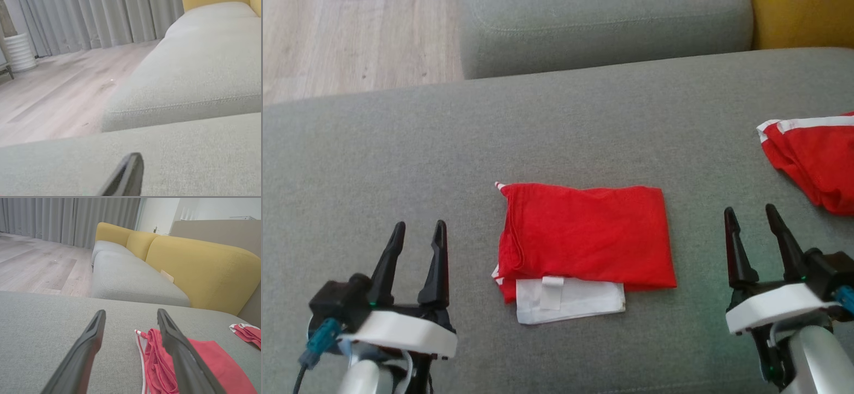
(1) From the camera, how far is the point at (108, 90) (centimetres)? Answer in a sentence.
Solution: That's 212.1 centimetres.
(2) Estimate the distance between the camera and the point at (52, 195). Answer in centimetres. Tell me briefly.
Solution: 33.1 centimetres from the camera.
(3) Between the point at (24, 126) and the point at (17, 191), which is further from where the shot was taken? Answer in a sentence.
Solution: That would be the point at (24, 126).
(4) How far away from the viewer does the point at (67, 181) sit (centimetres)? Tell me briefly.
Solution: 35.3 centimetres or so.
(5) The point at (243, 141) — depth (centimetres)? Tell me briefly.
Solution: Maybe 33.5 centimetres.
(6) How far is the point at (244, 67) from me, looking through this camera (centimetres)? Tell me briefly.
Solution: Looks like 69.6 centimetres.
(7) I'm wondering how far the point at (17, 191) is from the point at (52, 195). Answer in centimetres. Tell me briefly.
Solution: About 5.3 centimetres.
